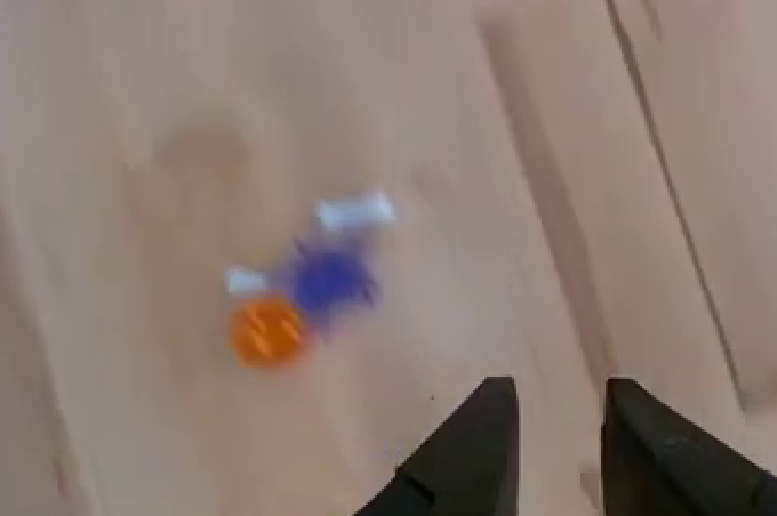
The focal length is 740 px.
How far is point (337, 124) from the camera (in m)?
0.254
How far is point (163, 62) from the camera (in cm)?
25.8
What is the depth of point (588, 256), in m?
0.248
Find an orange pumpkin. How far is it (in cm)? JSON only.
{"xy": [270, 332], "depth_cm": 24.4}
